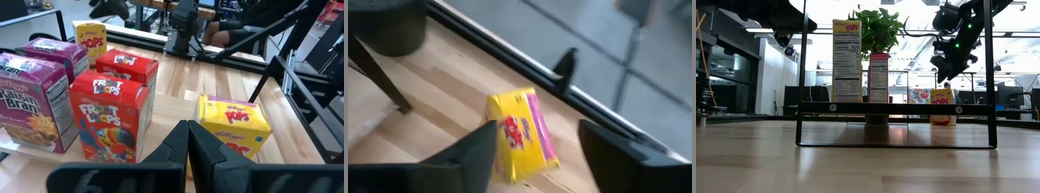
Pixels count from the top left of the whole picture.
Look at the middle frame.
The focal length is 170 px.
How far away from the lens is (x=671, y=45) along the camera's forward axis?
2.199 metres

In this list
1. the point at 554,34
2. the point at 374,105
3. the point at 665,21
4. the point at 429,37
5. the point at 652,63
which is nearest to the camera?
the point at 374,105

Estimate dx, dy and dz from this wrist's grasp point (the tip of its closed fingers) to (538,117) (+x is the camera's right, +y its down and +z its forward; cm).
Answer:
(0.2, -0.3, 3.2)

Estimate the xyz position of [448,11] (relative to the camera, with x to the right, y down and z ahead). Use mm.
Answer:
(-128, -147, 296)

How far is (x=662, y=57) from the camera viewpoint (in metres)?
2.027

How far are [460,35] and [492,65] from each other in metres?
0.077

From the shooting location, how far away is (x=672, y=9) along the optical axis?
8.244 feet

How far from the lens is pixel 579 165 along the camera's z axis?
272mm

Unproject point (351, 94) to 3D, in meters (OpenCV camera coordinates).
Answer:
(-0.177, -0.004, 0.179)

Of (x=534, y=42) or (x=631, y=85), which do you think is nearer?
(x=534, y=42)

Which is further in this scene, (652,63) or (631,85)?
(652,63)

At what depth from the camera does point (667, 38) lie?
7.333 feet

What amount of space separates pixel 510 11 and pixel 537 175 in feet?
5.228

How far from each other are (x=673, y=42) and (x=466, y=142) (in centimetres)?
301.4

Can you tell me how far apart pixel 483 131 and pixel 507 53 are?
0.765ft

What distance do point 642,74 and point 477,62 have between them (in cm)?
198.2

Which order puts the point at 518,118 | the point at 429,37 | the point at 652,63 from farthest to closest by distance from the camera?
the point at 652,63 → the point at 429,37 → the point at 518,118

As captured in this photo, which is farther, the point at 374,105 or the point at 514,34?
the point at 514,34

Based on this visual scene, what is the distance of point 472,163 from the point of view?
6.8cm

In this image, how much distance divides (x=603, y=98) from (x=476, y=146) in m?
1.571

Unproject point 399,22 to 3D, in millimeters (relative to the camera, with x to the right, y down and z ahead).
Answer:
(-136, -83, 191)

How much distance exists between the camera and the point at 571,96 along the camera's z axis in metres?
0.287

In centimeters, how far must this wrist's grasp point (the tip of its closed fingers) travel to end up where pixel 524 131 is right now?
2.5

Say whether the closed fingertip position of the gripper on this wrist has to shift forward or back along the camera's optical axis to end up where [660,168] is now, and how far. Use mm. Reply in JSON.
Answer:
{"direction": "back", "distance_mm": 56}

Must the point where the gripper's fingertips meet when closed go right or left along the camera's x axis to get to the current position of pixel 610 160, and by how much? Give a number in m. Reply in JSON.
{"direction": "right", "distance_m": 0.027}

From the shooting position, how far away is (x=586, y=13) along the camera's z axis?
1.929 meters

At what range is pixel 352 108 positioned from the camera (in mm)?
174
